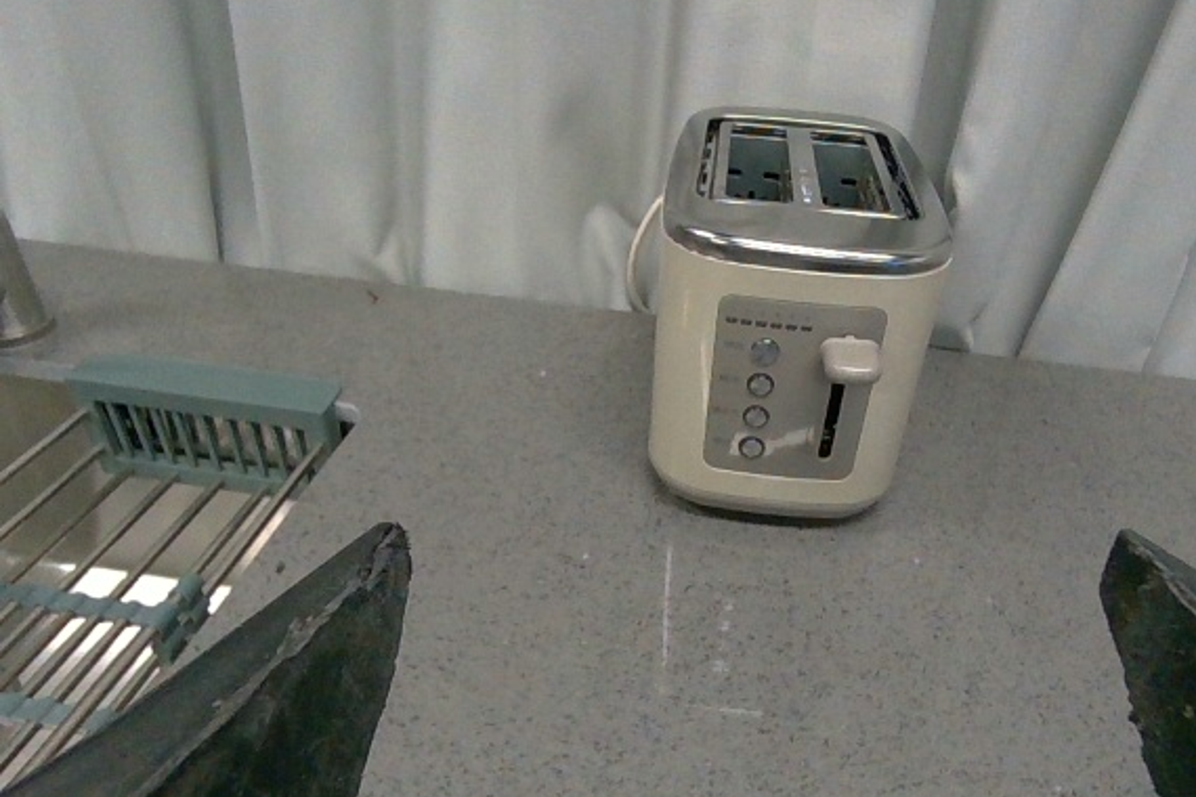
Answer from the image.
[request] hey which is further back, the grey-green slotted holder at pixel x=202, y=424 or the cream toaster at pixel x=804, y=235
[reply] grey-green slotted holder
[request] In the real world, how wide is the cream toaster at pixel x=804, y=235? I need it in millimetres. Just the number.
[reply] 139
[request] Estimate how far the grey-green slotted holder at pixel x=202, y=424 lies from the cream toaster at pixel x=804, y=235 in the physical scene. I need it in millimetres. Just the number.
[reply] 446
